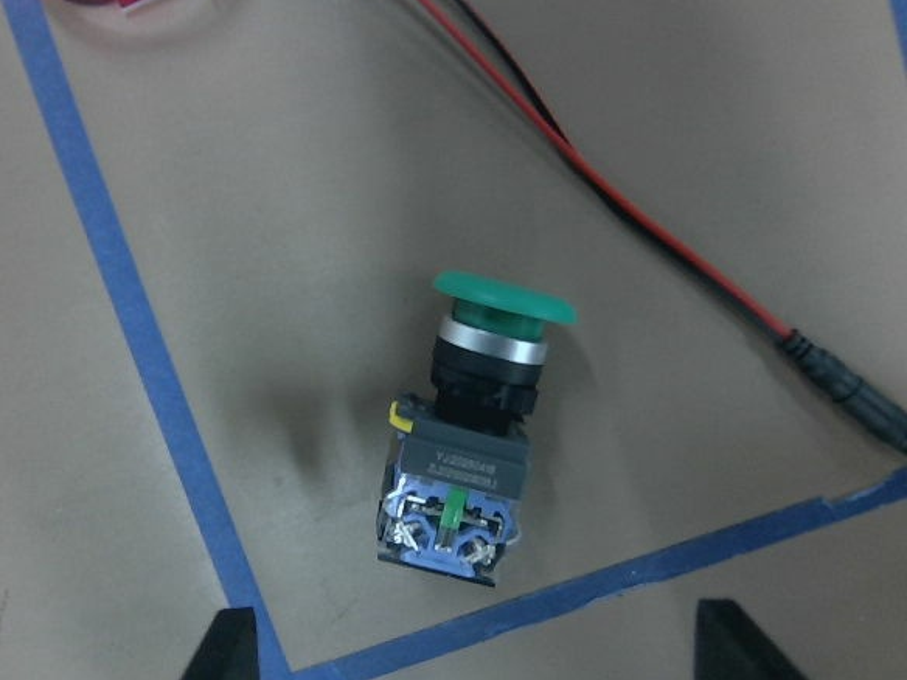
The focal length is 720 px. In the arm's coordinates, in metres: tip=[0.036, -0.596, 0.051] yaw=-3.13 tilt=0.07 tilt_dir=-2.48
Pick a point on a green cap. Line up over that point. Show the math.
Green cap: at (497, 306)
Spot straight below the gripper: (456, 572)
Error right in the image ≈ 0.011 m
Error up in the image ≈ 0.070 m
Image right, in the arm's axes = (cos(yaw), sin(yaw)) = (cos(-3.13), sin(-3.13)) = (-1.000, -0.012)
Image up, in the arm's axes = (-sin(yaw), cos(yaw)) = (0.012, -1.000)
Move = error right * image right + error up * image up = 0.011 * (-1.000, -0.012) + 0.070 * (0.012, -1.000) = (-0.010, -0.070) m
Target = tip + move = (0.036, -0.596) + (-0.010, -0.070) = (0.026, -0.666) m
Distance to move = sqrt((-0.010)^2 + (-0.070)^2) = 0.071 m
Lined up to begin with (within 0.02 m)? 0.071 >= 0.02, so no
